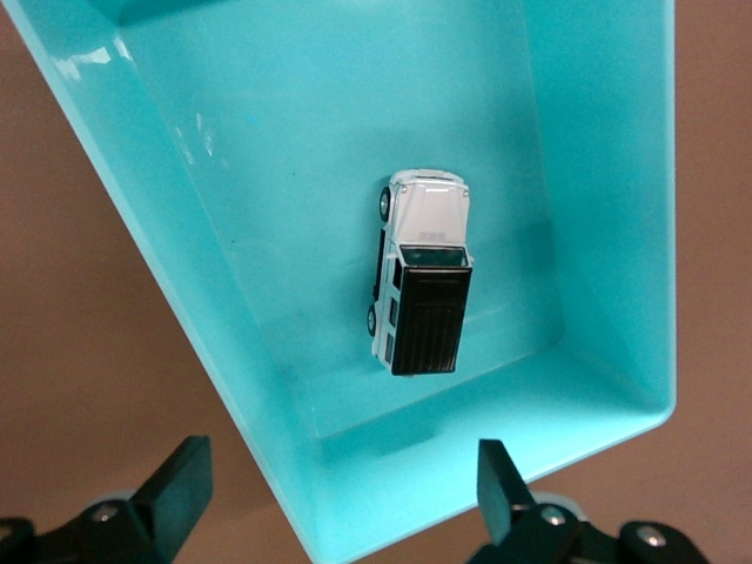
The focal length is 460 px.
the turquoise bin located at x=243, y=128 vertical misalignment, end effector frame ... Up by 13.6 cm.
approach-axis distance from fingertips to the turquoise bin ... 10.9 cm.
the turquoise bin offset left or right of the fingertips ... Left by 6.4 cm.
